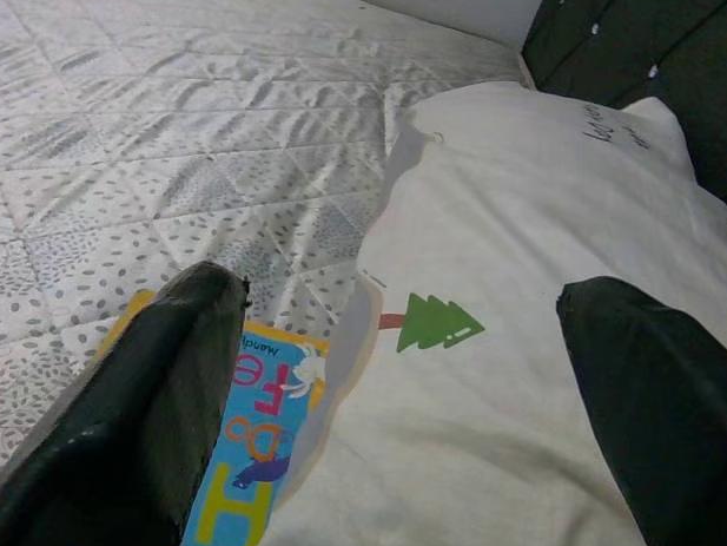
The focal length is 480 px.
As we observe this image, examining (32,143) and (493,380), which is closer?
(493,380)

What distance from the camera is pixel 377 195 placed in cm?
59.0

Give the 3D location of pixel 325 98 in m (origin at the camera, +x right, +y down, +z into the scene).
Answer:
(-0.058, -0.274, 0.750)

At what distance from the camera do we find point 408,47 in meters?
1.049

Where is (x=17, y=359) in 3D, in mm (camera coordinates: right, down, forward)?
(-227, 56, 318)

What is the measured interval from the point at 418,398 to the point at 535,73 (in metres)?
1.053

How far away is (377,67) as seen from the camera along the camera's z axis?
0.912m

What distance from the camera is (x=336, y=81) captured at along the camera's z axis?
81.3 centimetres

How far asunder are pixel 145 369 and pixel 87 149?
0.526 meters

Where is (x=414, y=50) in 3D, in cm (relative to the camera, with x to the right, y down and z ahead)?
(11.2, -48.9, 104.5)

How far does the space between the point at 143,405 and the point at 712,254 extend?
13.52 inches

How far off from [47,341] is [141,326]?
1.058 feet

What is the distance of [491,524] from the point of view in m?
0.201

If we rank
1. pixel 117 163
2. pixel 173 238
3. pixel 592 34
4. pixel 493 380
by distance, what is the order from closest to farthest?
pixel 493 380 → pixel 173 238 → pixel 117 163 → pixel 592 34

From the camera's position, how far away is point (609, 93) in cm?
72.9

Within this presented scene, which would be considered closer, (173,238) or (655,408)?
(655,408)

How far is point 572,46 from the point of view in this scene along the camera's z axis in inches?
36.23

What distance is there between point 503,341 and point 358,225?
312 mm

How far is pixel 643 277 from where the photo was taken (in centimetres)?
26.2

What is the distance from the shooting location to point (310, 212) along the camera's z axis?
526mm

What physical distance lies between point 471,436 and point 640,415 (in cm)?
15.0

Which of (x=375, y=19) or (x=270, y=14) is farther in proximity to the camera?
(x=375, y=19)

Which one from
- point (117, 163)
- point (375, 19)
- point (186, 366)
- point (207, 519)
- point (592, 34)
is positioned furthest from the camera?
point (375, 19)
